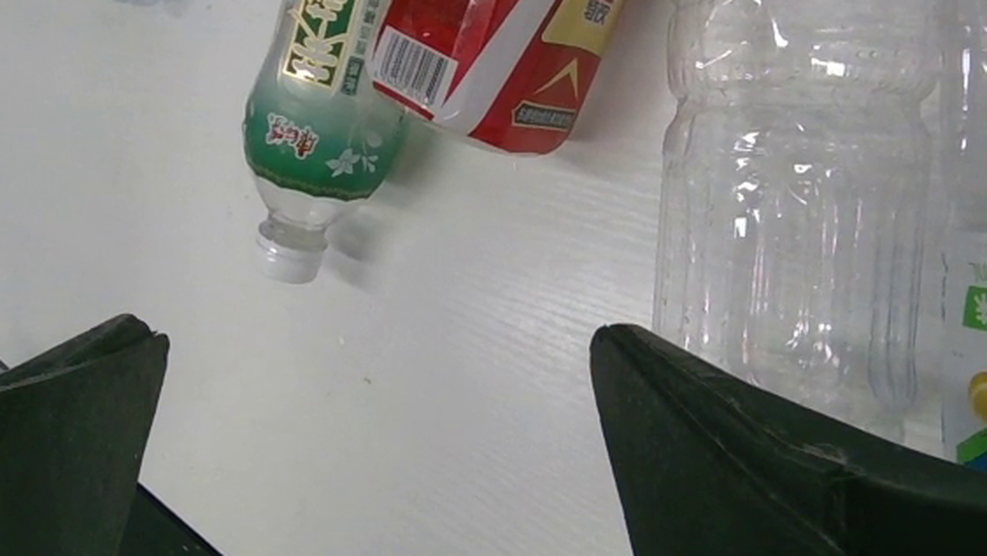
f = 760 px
**Question:** Forward gap along the gripper's pointing direction between gripper tips and the green-label bottle at (325, 27)?
[1] 7.6 cm
[2] 15.2 cm
[3] 3.8 cm
**Answer:** [2]

**Question:** For alignment with the green-label bottle at (325, 27), would you move the gripper left or right?
[1] right
[2] left
**Answer:** [2]

